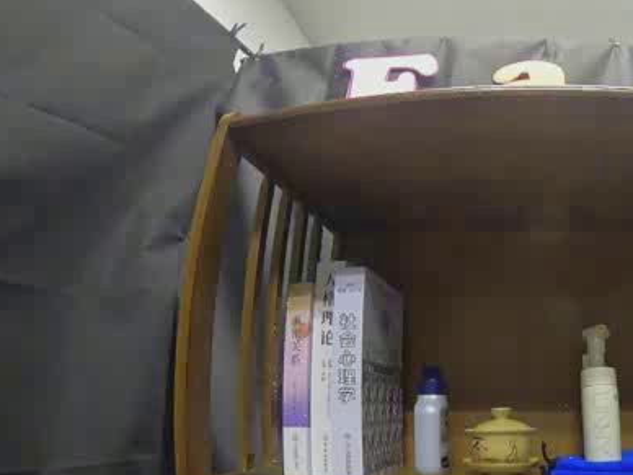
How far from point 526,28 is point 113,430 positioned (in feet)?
8.727

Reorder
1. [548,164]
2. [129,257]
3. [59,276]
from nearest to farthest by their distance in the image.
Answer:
[548,164] → [59,276] → [129,257]

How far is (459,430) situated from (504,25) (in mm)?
2573

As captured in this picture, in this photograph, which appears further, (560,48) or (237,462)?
(560,48)

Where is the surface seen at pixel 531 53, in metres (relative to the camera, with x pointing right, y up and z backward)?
(0.571, 0.689, -1.474)

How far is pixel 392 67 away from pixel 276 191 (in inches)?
41.12

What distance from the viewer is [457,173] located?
0.573 meters

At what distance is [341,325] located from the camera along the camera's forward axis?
0.543 meters

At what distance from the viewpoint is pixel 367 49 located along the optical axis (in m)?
1.598

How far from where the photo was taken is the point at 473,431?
1.682 feet

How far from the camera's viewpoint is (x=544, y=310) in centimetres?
65.2

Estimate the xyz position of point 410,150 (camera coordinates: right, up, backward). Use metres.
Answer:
(0.088, 0.102, -0.536)

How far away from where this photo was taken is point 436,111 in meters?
0.465

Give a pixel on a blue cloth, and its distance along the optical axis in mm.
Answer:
[612, 469], 404 mm

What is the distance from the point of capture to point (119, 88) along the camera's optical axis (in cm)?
120.3

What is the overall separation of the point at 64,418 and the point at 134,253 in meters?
0.415

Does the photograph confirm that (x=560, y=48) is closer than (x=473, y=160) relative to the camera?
No

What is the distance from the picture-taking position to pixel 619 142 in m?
0.454

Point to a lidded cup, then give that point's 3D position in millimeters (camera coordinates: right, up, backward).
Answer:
(501, 441), at (189, -242, -493)
